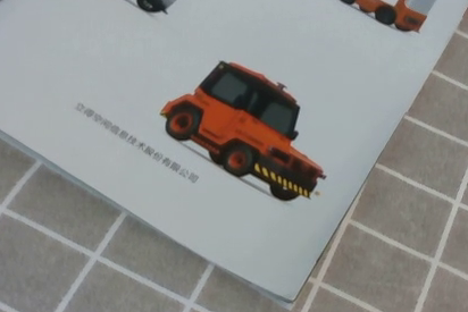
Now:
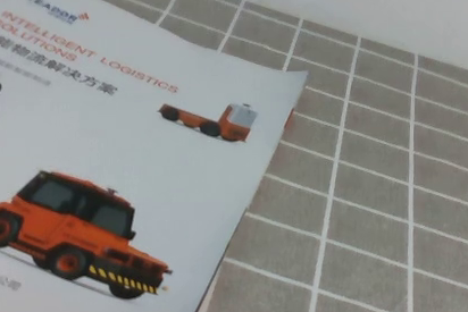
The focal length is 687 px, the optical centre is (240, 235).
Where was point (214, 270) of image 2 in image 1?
[365, 177]
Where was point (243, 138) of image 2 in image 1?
[417, 28]
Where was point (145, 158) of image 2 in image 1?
[316, 49]
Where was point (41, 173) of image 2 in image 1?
[221, 63]
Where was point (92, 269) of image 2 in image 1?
[257, 167]
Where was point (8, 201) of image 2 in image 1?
[191, 93]
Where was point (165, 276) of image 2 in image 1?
[319, 180]
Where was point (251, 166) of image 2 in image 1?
[419, 62]
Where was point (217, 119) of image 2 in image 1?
[394, 3]
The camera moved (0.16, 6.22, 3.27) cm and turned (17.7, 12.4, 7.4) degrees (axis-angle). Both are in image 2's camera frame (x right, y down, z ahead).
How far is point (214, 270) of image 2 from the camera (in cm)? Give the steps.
In image 1: (365, 177)
Lens distortion: small
Without the rotation = (365, 177) rotated by (-17.7, -12.4, -7.4) degrees = (221, 385)
Disparity in y = 385 - 270 = 115 px
Pixels from centre = 385 - 235 = 150 px
Depth = (focal length * move down - pixels from centre * move ahead) / disparity = (687 * 6.22 - 150 * 3.27) / 115 = (4273.14 - 490.5) / 115 = 3782.64 / 115 = 32.9 cm
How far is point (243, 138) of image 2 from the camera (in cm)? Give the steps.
In image 1: (417, 28)
Lens distortion: small
Without the rotation = (417, 28) rotated by (-17.7, -12.4, -7.4) degrees = (247, 239)
Disparity in y = 239 - 138 = 101 px
Pixels from centre = 239 - 235 = 4 px
Depth = (focal length * move down - pixels from centre * move ahead) / disparity = (687 * 6.22 - 4 * 3.27) / 101 = (4273.14 - 13.08) / 101 = 4260.06 / 101 = 42.2 cm
